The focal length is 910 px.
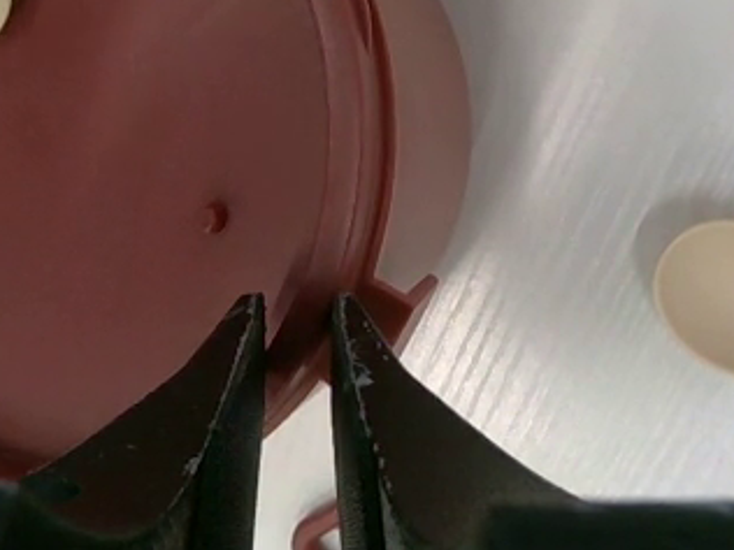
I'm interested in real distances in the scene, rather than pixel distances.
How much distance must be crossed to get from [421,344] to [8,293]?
113mm

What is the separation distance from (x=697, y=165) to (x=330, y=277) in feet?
0.381

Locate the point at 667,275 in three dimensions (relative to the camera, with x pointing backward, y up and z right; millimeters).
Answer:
(-216, 0, 69)

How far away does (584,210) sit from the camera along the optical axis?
0.231 metres

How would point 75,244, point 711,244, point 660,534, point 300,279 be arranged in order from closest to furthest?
point 660,534 < point 300,279 < point 75,244 < point 711,244

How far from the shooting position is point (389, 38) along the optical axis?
0.485 ft

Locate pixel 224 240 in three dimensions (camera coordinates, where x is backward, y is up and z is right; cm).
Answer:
(-16.0, 0.6, -2.5)

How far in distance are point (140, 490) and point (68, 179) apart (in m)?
0.107

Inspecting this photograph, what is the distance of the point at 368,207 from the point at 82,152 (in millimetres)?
58

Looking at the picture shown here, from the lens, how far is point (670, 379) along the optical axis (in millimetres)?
231

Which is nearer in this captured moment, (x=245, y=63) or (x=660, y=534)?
(x=660, y=534)

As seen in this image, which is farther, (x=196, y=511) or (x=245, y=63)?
(x=245, y=63)

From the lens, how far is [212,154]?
6.25 inches

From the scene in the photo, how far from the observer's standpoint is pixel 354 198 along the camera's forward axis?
14.3 centimetres

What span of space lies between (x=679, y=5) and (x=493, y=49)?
46 millimetres

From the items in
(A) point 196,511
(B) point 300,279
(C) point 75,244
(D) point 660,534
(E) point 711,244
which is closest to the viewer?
(D) point 660,534

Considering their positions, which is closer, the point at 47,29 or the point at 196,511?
the point at 196,511

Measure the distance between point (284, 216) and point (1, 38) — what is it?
67mm

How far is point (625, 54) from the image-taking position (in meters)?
0.223

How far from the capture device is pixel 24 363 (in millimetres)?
177

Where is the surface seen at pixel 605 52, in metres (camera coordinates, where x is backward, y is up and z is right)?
(-0.224, 0.055, 0.059)

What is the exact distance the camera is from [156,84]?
0.524 ft

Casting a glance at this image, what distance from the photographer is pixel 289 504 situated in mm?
267
